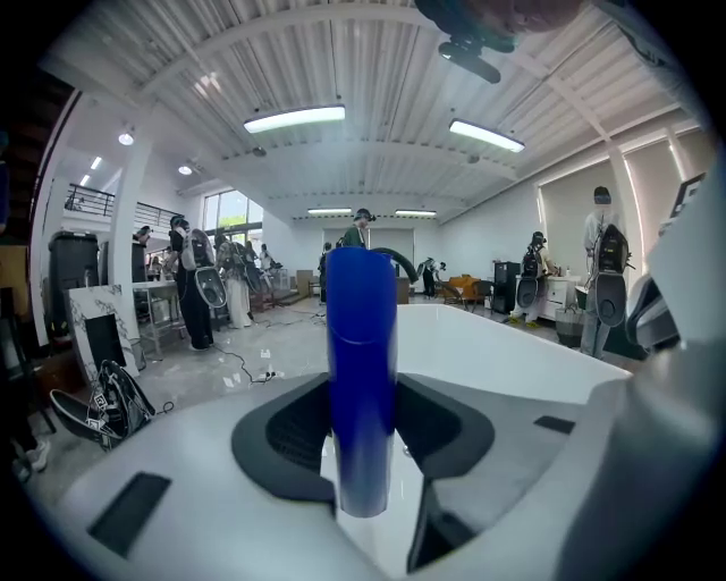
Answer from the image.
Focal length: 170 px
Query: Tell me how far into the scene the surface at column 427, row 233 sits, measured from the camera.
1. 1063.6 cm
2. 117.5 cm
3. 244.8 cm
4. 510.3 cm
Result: 4. 510.3 cm
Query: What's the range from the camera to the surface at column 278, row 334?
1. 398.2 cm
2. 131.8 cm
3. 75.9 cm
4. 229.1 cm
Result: 4. 229.1 cm
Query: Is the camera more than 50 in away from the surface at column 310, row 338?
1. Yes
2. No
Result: 1. Yes
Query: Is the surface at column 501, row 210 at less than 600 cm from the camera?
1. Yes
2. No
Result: 1. Yes
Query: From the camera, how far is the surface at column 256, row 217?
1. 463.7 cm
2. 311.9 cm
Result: 1. 463.7 cm
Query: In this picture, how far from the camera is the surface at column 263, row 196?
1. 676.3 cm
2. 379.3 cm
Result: 2. 379.3 cm
